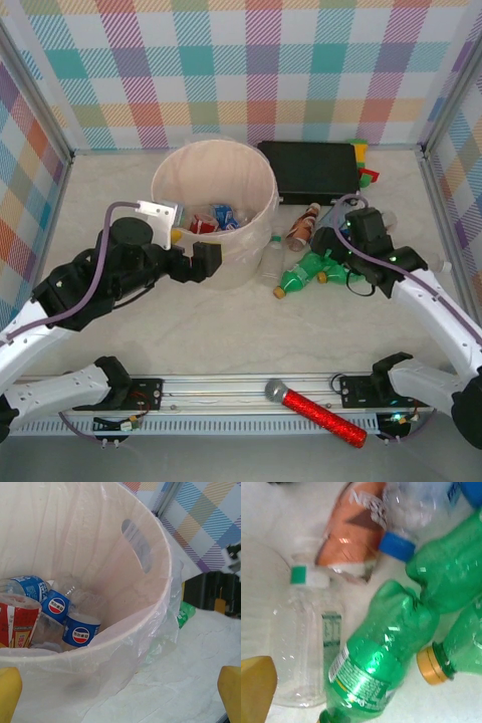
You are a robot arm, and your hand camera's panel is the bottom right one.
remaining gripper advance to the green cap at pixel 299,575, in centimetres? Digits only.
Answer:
15.5
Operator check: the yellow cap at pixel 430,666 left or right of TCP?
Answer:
right
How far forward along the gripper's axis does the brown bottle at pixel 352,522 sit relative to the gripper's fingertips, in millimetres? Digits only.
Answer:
150
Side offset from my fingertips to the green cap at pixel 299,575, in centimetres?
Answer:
left by 9.4
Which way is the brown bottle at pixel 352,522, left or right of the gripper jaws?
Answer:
left
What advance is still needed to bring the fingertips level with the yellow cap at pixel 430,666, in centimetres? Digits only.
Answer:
7.2
